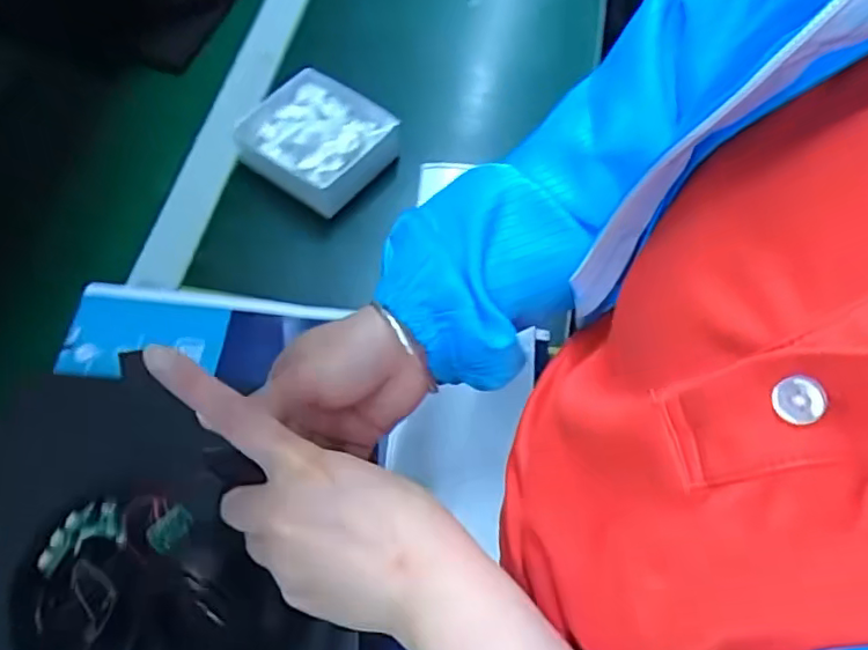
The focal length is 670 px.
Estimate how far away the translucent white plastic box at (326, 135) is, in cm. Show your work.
Opposite edges: (262, 101), (376, 177)
Actual span ≈ 11.0 cm
Span in pixels = √((376 − 262)² + (177 − 101)²) = 137 px
Distance from the camera = focal length × actual span / span in pixels = 670 × 11.0 / 137 = 53.8 cm
